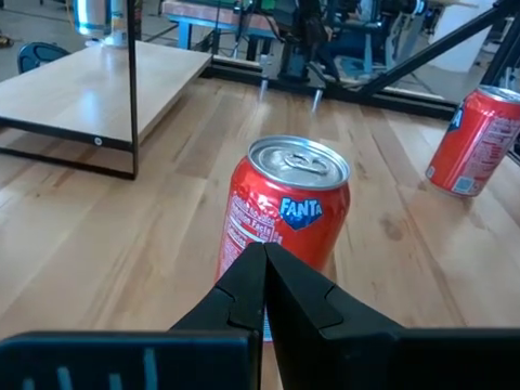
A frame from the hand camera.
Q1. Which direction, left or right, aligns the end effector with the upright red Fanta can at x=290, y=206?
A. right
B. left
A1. A

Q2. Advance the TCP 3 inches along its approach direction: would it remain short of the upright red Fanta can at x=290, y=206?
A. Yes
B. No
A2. B

